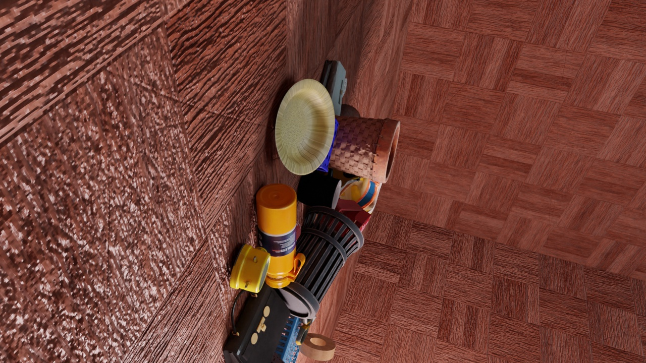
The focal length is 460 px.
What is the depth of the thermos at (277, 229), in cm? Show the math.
Opposite edges: (273, 183), (287, 285)
Physical span across the view ≈ 20.6 cm
Span in pixels = √((287 − 273)² + (285 − 183)²) = 103 px
Depth = focal length × physical span ÷ span in pixels = 460 × 20.6 ÷ 103 = 92.0 cm
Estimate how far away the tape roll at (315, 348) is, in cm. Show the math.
Opposite edges: (299, 346), (335, 346)
Physical span across the view ≈ 9.4 cm
Span in pixels = 335 − 299 = 36 px
Depth = focal length × physical span ÷ span in pixels = 460 × 9.4 ÷ 36 = 120.1 cm
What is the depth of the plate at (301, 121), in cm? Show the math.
Opposite edges: (309, 79), (299, 175)
Physical span across the view ≈ 18.9 cm
Span in pixels = √((309 − 299)² + (175 − 79)²) = 97 px
Depth = focal length × physical span ÷ span in pixels = 460 × 18.9 ÷ 97 = 89.6 cm
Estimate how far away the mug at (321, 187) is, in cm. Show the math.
Opposite edges: (296, 189), (340, 189)
Physical span across the view ≈ 11.2 cm
Span in pixels = 340 − 296 = 44 px
Depth = focal length × physical span ÷ span in pixels = 460 × 11.2 ÷ 44 = 117.1 cm
